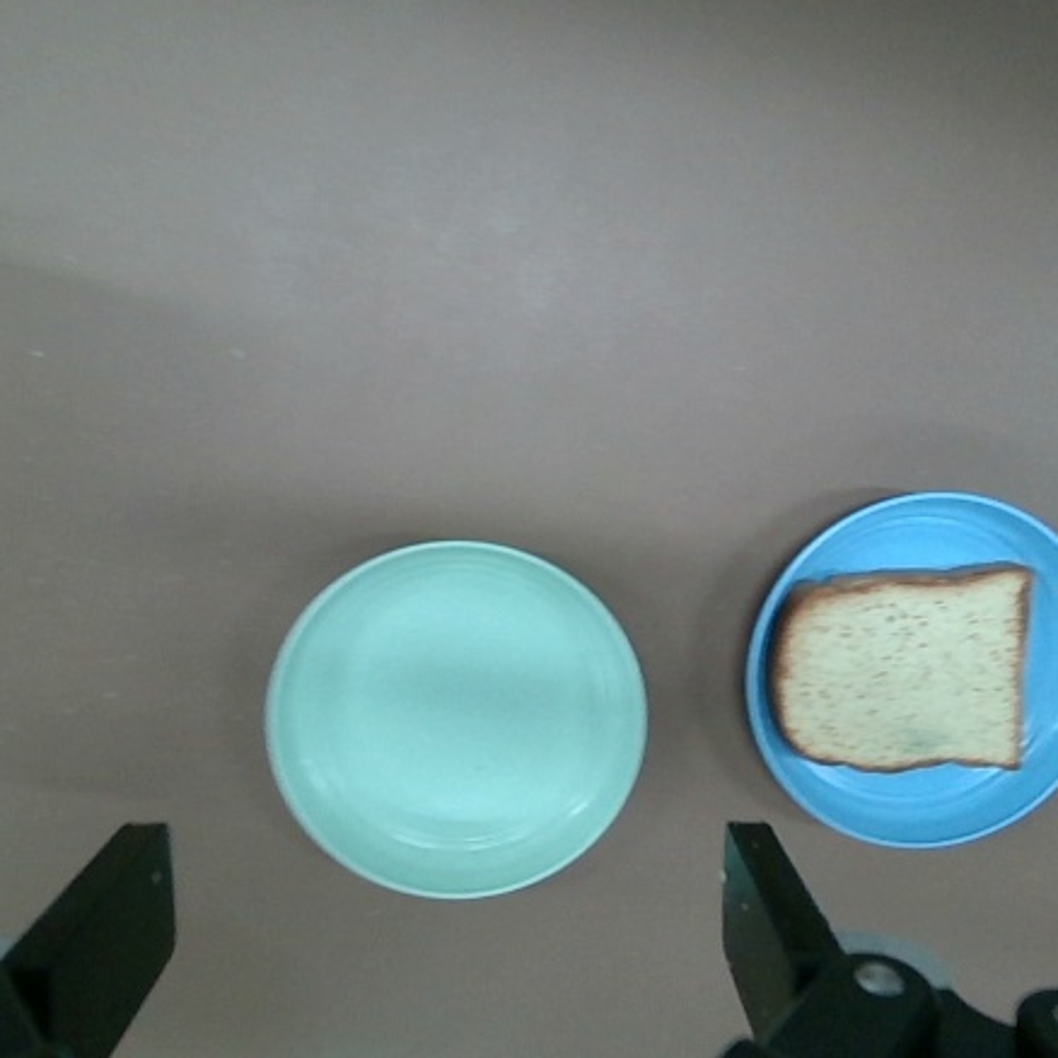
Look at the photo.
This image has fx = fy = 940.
Input: Could a parallel gripper set to 30cm close around the mint-green plate near 457,701? (yes/no)
Output: yes
Input: Could you tell me the width of the slice? (in centimeters)
Output: 14.1cm
Input: How far into the scene is the mint-green plate near 457,701, counting from the camera? (in centimeters)
Output: 51.7cm
